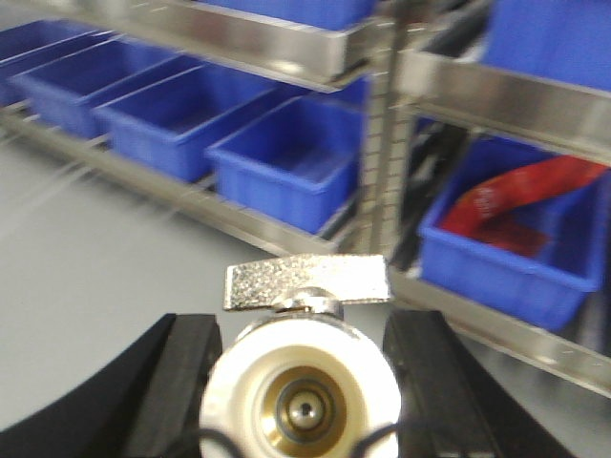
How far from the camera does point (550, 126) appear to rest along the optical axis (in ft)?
2.267

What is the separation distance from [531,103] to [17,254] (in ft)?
5.349

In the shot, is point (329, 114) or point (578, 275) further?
point (329, 114)

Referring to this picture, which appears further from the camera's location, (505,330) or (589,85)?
(505,330)

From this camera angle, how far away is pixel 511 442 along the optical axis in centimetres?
7.8

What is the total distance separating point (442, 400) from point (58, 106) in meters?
1.662

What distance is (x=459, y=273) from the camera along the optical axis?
3.335ft

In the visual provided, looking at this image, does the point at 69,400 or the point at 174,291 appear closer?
the point at 69,400

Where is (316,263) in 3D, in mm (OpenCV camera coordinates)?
(11, 29, 242)

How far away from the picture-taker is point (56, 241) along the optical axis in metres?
1.665

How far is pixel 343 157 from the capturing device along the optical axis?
146.9 cm

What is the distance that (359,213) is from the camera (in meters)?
1.158

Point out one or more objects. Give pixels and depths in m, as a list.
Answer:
- valve [301,386]: 0.120 m

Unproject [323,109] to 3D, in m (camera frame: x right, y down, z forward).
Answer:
(0.088, -0.301, 1.434)

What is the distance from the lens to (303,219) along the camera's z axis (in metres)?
1.126

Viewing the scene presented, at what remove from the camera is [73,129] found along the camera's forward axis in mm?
1537

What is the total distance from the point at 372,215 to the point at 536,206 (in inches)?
19.66

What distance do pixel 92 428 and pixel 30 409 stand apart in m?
1.416
